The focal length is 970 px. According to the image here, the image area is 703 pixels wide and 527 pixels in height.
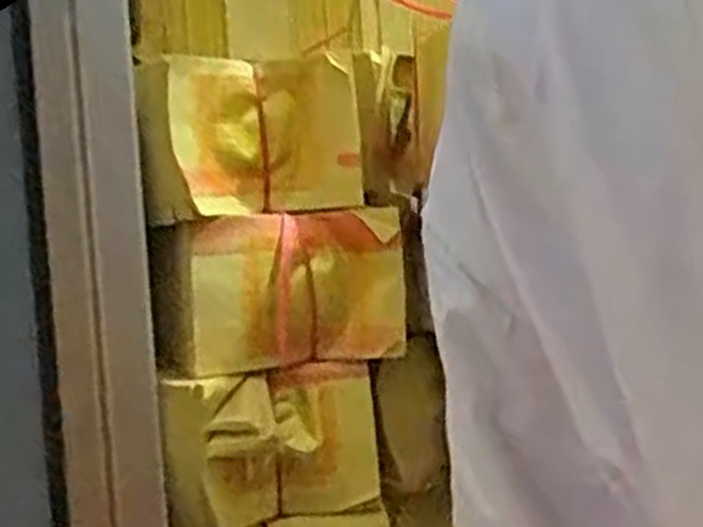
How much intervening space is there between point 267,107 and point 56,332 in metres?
0.396

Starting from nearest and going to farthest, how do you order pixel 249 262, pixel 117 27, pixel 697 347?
pixel 697 347, pixel 117 27, pixel 249 262

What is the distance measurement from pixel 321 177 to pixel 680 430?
707mm

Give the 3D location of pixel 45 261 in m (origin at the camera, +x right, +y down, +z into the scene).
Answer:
(-0.195, -0.001, 0.618)

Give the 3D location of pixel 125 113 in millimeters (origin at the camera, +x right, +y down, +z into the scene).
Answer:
(-149, -99, 637)

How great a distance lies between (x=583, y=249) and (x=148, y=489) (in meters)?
0.466

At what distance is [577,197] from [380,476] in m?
0.752

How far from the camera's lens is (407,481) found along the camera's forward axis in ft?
3.332

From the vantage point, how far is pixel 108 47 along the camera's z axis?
625mm

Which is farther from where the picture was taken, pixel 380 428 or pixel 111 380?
pixel 380 428

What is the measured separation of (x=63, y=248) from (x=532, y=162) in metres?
0.405

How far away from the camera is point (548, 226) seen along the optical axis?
0.301 m

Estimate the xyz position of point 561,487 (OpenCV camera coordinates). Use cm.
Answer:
(7.6, 8.1, 35.0)

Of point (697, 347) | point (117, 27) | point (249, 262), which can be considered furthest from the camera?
point (249, 262)

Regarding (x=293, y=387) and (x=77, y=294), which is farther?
(x=293, y=387)

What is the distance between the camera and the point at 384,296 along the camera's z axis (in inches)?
37.66

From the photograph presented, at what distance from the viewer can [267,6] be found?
0.979 meters

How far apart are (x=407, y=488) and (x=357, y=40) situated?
47.2 cm

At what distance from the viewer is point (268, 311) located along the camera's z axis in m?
0.947

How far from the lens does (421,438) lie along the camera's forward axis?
40.65 inches

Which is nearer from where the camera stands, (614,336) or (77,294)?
(614,336)

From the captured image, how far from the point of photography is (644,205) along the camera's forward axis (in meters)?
0.271

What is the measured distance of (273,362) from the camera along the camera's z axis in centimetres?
95.0
